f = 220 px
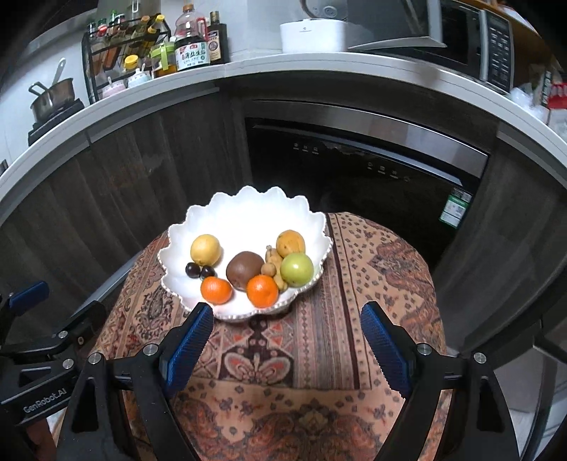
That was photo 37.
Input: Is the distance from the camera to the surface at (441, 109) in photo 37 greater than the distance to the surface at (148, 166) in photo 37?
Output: no
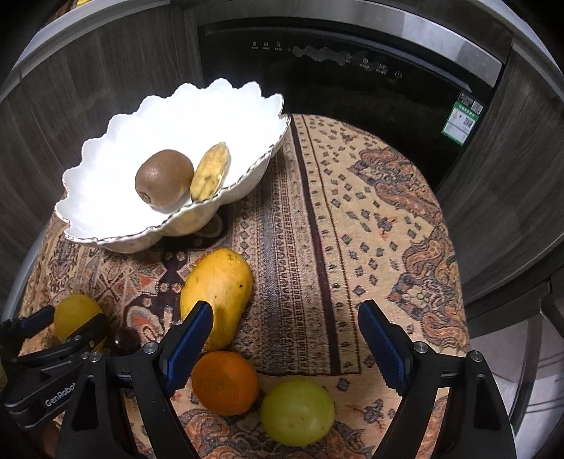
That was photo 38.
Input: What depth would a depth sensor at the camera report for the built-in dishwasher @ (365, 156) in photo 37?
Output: It's 413 mm away.
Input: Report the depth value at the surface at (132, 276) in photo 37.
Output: About 372 mm from the camera.
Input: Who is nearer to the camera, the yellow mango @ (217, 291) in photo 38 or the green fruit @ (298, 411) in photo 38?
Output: Going with the green fruit.
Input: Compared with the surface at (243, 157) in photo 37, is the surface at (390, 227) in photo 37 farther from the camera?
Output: no
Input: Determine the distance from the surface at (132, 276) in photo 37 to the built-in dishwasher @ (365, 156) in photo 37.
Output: Roughly 552 mm.
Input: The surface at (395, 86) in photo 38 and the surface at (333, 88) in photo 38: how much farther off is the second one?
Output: Around 63 mm deeper.
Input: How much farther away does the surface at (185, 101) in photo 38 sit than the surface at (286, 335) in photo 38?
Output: Roughly 100 mm farther from the camera.
